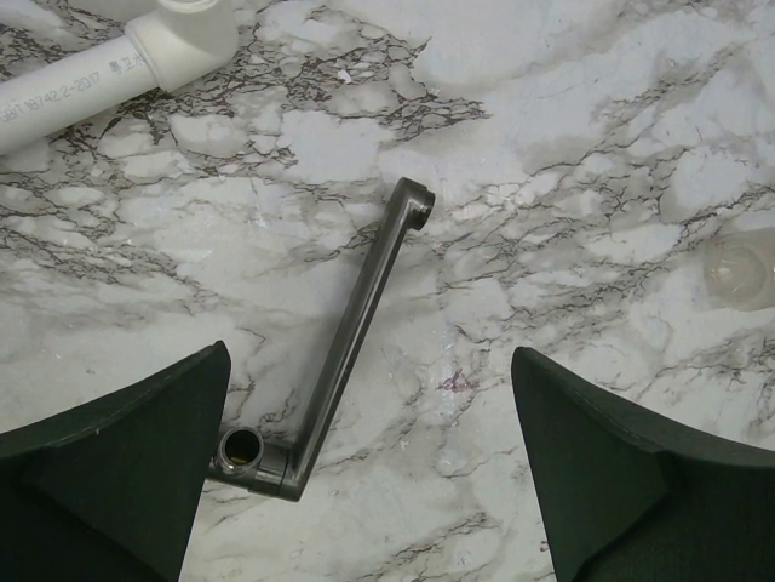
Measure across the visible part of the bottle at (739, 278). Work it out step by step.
Actual size ≈ 5.2 cm
Edges: (739, 233), (739, 308)
Apparent size = 308 - 233 = 75 px
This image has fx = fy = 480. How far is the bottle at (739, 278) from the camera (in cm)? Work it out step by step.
Distance from the camera = focal length × actual size / apparent size = 480 × 5.2 / 75 = 33.3 cm
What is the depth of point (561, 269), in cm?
31.6
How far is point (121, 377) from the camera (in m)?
0.261
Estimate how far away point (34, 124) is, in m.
0.214
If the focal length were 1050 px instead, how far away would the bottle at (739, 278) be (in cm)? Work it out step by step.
Distance from the camera = focal length × actual size / apparent size = 1050 × 5.2 / 75 = 72.8 cm
